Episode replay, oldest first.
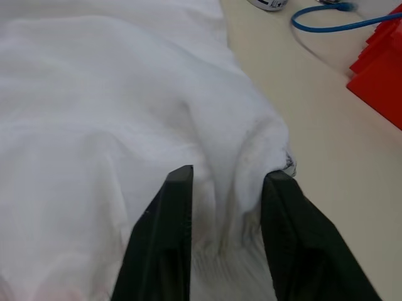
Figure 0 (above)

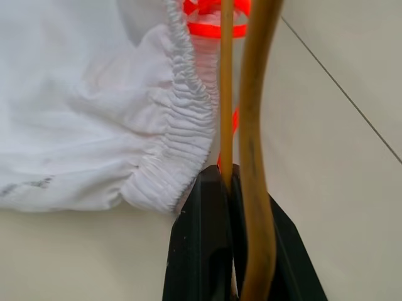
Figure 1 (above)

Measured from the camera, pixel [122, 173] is 4 inches away.
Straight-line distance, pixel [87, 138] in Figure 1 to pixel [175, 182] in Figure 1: 2 inches.
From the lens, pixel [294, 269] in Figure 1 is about 2 inches away.
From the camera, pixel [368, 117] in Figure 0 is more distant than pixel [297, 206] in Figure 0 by 9 inches.
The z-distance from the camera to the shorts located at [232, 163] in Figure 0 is 3 inches.
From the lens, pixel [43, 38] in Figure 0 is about 7 inches away.
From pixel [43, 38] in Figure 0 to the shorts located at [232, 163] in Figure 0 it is 7 inches.
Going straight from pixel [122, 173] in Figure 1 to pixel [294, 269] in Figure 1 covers 3 inches.
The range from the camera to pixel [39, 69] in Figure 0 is 6 inches.
